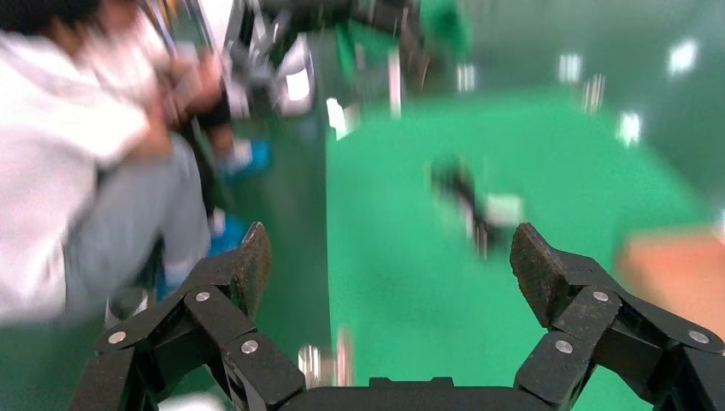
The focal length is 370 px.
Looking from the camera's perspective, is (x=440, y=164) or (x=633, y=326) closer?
(x=633, y=326)

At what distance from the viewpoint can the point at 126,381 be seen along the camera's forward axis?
74mm

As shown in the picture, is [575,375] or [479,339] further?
[479,339]

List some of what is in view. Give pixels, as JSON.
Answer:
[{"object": "seated person", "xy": [78, 171]}, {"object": "power cord", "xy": [466, 191]}]

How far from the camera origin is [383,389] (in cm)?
6.9

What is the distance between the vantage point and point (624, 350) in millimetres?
92

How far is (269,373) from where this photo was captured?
73 mm

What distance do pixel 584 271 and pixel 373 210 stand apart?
43.5 cm

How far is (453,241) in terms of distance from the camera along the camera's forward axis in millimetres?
501

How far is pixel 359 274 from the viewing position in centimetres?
47.8

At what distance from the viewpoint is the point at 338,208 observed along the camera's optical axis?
54.9 centimetres

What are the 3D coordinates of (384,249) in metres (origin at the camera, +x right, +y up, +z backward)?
(0.026, -0.053, -0.499)

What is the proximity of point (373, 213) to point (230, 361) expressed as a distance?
0.465 meters

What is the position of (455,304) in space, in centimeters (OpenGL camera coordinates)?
(10.7, -11.3, -44.3)

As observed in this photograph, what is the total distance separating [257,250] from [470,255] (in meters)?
0.400

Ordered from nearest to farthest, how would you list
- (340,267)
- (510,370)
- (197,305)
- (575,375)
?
1. (575,375)
2. (197,305)
3. (510,370)
4. (340,267)

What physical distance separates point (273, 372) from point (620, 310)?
0.090m

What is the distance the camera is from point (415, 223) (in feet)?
1.717
